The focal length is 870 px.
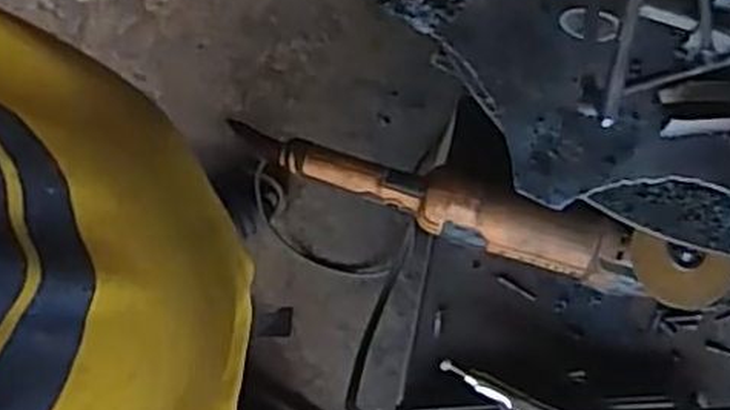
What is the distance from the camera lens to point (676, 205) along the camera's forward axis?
48.7cm

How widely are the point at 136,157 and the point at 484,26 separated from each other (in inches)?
8.73

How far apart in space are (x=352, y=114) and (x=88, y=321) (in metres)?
1.073

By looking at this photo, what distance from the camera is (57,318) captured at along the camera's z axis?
0.280 m

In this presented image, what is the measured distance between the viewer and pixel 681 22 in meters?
0.462

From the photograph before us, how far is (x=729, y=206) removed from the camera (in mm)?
480

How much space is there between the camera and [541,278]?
2.548ft

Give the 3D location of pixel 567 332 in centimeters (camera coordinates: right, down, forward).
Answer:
(18.0, 11.3, 76.7)

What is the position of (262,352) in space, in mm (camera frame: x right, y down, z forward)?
(-153, 220, 1308)

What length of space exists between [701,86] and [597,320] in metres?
0.344

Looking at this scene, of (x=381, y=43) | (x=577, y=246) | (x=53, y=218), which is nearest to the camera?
(x=53, y=218)

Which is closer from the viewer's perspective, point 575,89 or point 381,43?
point 575,89

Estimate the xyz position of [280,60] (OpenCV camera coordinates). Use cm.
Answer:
(-13.1, -22.4, 136.1)

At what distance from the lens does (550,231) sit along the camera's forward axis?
0.719 m

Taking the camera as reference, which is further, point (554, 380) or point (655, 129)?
point (554, 380)

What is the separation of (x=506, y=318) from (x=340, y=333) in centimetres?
54.8

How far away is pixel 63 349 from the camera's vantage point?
0.284m

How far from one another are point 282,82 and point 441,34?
90.9 cm

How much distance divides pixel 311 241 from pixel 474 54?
0.851 metres

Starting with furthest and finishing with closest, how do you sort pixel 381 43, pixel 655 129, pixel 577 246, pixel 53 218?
1. pixel 381 43
2. pixel 577 246
3. pixel 655 129
4. pixel 53 218

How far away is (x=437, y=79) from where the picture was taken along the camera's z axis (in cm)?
133.3

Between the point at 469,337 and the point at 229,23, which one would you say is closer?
the point at 469,337

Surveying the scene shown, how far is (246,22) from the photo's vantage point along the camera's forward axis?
4.496 ft
